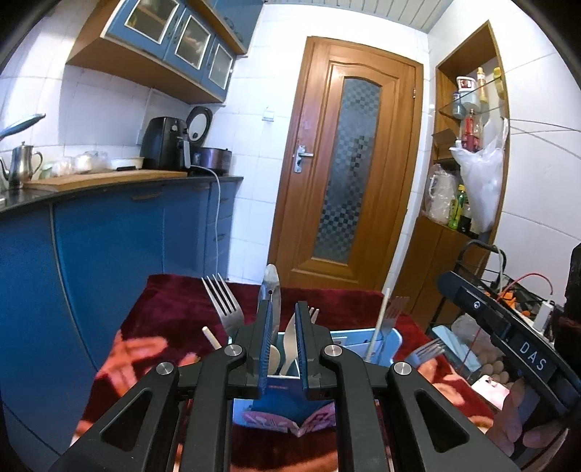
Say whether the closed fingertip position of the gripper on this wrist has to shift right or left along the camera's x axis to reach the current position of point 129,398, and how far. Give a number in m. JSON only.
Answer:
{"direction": "left", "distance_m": 0.049}

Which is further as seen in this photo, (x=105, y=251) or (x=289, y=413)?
(x=105, y=251)

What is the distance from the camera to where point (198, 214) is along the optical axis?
105.0 centimetres

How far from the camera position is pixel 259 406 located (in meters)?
0.166

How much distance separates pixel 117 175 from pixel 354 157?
50.68 inches

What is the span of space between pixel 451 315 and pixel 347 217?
94.0 cm

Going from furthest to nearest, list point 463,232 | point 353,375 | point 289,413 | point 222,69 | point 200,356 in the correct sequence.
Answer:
point 222,69, point 463,232, point 200,356, point 289,413, point 353,375

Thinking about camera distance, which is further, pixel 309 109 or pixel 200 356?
pixel 309 109

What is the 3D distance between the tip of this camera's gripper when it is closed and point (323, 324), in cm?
31.0

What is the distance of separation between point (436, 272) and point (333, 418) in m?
0.988

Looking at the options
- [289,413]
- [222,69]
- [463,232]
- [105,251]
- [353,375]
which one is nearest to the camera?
[353,375]

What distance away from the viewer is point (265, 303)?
0.116m

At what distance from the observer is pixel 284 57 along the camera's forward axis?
1.150 m

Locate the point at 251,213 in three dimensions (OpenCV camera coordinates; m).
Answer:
(-0.234, -0.242, 1.527)

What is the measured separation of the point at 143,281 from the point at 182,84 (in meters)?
1.054

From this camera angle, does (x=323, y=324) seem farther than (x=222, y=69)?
No

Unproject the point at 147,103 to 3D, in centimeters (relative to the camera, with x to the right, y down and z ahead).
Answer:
(-80.9, -84.9, 91.9)

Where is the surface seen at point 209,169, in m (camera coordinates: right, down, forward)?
(-0.445, -0.465, 1.204)

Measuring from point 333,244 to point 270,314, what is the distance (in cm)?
142.8

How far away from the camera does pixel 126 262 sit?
1.974 feet

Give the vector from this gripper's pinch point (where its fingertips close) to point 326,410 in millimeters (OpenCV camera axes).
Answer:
(39, 119, 40)

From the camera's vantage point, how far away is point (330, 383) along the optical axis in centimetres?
6.6

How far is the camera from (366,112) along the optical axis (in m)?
1.199

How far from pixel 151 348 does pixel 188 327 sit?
7.7cm

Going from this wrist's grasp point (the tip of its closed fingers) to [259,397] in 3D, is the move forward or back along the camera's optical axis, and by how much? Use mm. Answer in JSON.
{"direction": "back", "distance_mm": 65}

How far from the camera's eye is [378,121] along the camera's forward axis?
120.0 cm

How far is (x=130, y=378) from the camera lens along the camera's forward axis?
0.677 feet
